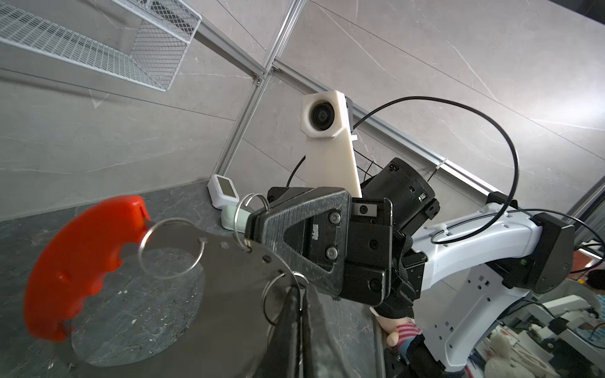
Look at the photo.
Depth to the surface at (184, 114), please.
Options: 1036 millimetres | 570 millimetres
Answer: 570 millimetres
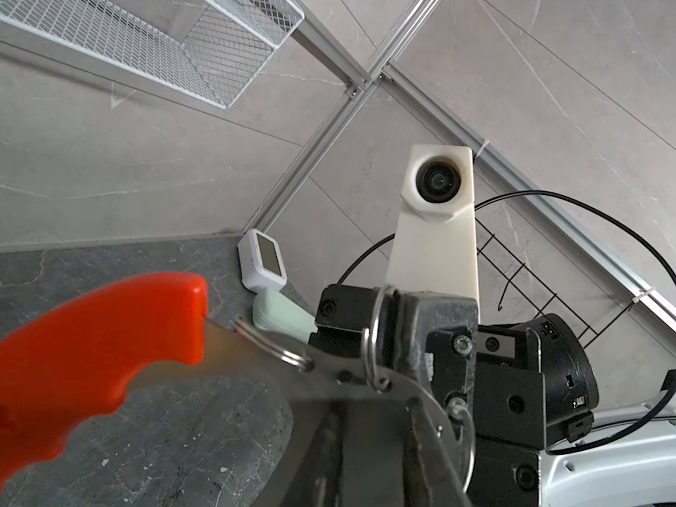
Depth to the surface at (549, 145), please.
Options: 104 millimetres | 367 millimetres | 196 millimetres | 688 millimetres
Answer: 688 millimetres
